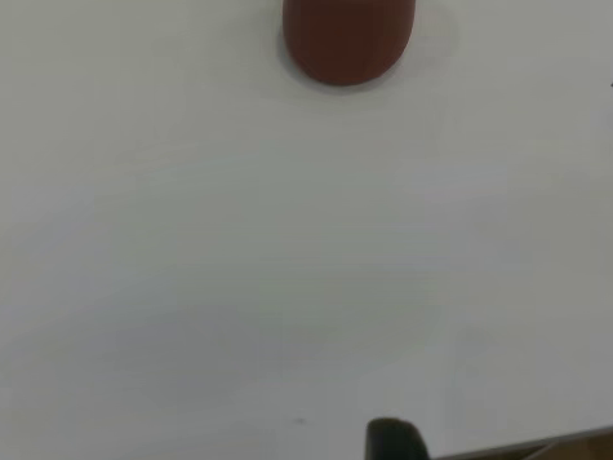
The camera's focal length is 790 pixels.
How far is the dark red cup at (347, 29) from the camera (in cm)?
54.9
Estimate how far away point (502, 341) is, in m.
0.50
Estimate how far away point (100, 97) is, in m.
0.58
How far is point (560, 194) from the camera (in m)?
0.54
